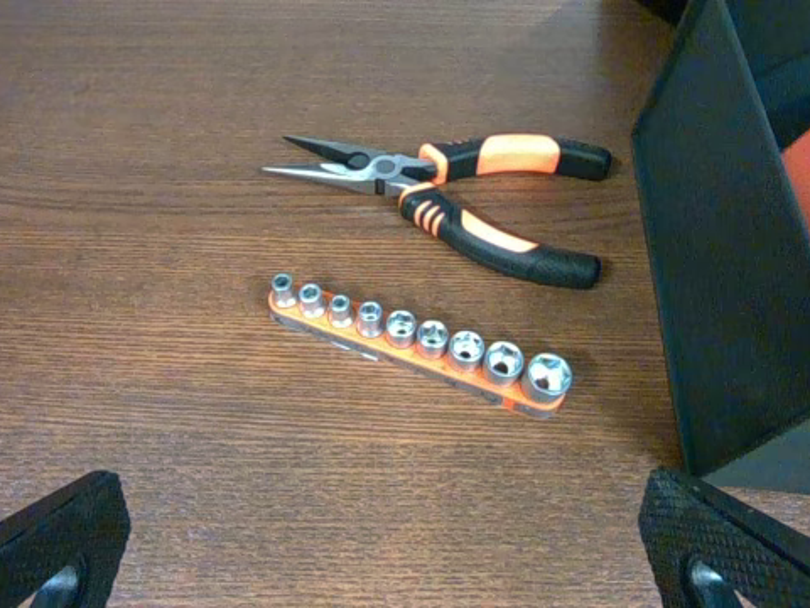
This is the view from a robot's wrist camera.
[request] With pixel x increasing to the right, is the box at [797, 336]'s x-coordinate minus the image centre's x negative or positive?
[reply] Positive
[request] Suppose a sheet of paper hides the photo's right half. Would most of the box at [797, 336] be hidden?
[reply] Yes
